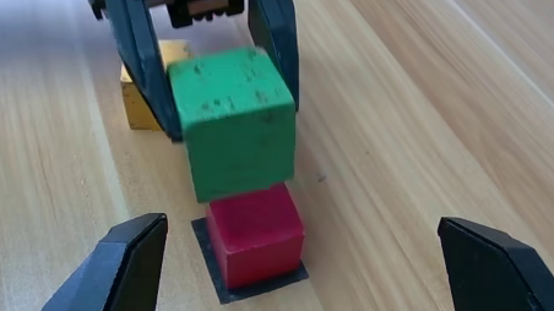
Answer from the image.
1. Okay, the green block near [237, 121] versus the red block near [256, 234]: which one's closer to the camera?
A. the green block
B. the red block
A
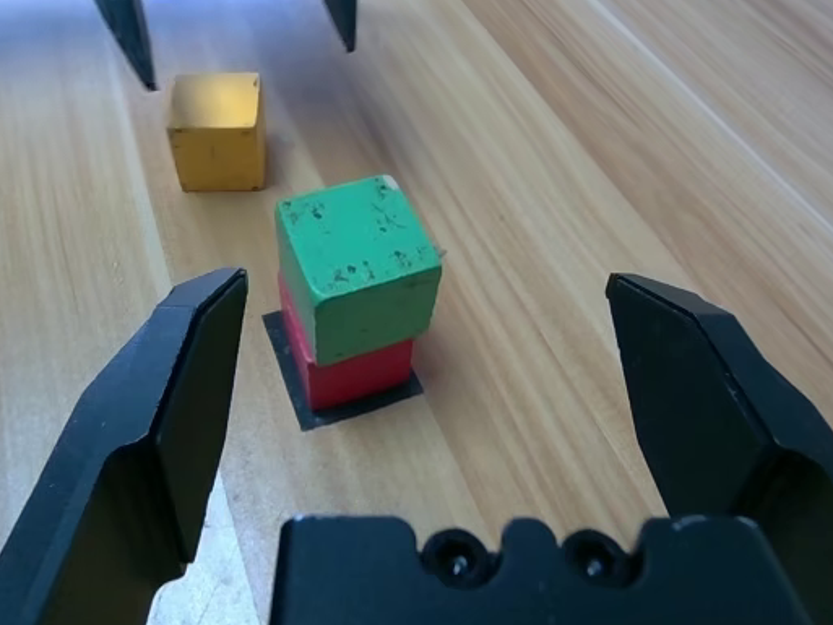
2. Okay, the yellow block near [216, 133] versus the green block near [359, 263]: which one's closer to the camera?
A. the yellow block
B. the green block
B
